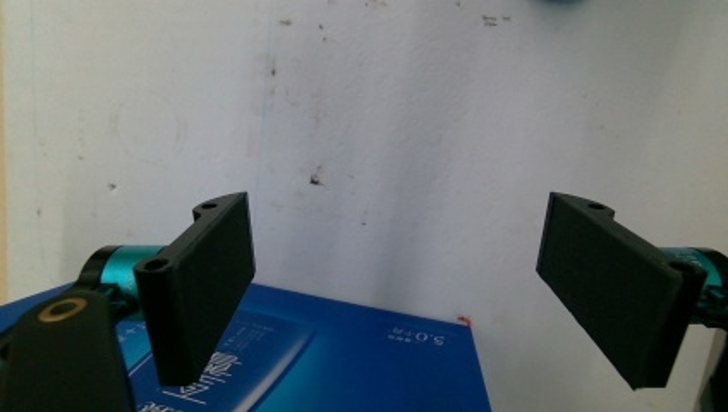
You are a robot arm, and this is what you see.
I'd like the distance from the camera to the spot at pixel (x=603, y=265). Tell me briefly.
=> Maybe 8.0 cm.
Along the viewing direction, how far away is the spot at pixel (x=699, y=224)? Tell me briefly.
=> It's 21.8 cm away.
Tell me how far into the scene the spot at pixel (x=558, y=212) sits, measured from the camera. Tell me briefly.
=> The depth is 9.8 cm.
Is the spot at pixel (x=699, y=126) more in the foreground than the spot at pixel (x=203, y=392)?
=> no
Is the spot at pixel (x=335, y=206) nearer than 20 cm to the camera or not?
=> no
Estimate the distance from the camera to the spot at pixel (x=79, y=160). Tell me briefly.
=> Somewhere near 27.4 cm.
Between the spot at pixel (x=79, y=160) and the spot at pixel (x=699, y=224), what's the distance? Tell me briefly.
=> It's about 41.5 cm.
